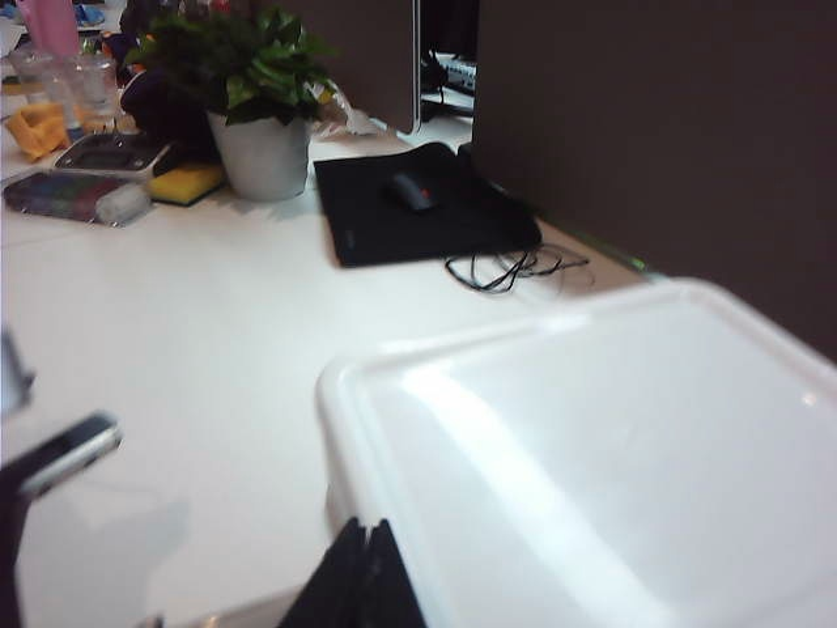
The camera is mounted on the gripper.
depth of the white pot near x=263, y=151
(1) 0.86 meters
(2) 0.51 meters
1
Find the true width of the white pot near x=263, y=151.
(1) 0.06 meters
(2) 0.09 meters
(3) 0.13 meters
3
